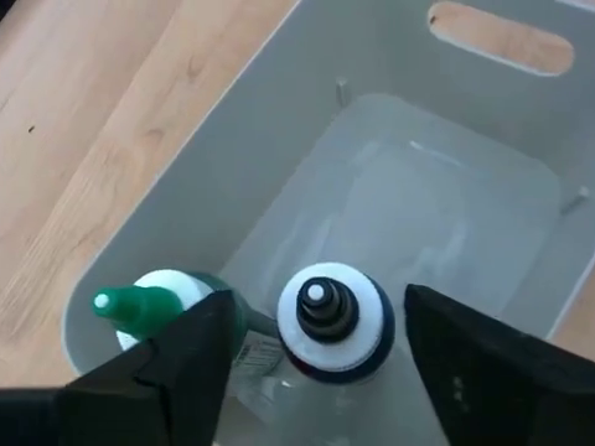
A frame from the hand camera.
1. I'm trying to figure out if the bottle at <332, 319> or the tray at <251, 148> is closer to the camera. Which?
The bottle.
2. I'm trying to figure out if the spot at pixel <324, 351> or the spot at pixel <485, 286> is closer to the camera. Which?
The spot at pixel <324, 351>.
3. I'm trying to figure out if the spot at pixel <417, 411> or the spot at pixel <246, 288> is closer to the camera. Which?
The spot at pixel <417, 411>.
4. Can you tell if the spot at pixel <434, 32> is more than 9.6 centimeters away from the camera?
Yes.
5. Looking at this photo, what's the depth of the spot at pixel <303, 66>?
About 19.1 centimeters.
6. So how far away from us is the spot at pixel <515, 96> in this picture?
About 18.8 centimeters.
